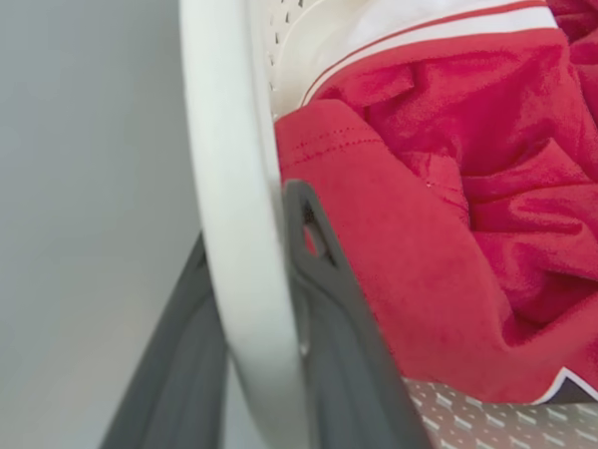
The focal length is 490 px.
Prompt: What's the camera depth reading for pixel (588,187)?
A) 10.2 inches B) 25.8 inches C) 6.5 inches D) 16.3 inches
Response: C

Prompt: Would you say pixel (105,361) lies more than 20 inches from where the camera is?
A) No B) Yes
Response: A

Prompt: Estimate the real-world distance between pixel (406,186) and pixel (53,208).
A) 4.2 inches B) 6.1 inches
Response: B

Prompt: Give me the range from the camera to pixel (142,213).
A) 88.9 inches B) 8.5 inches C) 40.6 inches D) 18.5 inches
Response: B

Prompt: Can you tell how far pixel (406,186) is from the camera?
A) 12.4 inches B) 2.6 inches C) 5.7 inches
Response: C

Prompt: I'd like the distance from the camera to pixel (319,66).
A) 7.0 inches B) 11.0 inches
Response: A

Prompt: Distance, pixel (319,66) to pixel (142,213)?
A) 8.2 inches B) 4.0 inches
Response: B

